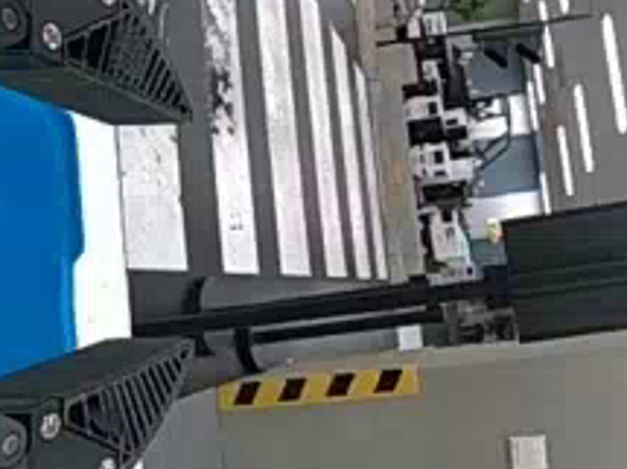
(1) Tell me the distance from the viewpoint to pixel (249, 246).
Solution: 310cm
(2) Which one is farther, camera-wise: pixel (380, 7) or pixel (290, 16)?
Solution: pixel (380, 7)
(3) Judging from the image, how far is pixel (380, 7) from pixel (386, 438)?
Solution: 614cm
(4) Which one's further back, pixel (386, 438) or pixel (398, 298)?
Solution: pixel (386, 438)
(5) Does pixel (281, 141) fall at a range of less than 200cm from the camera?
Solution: no
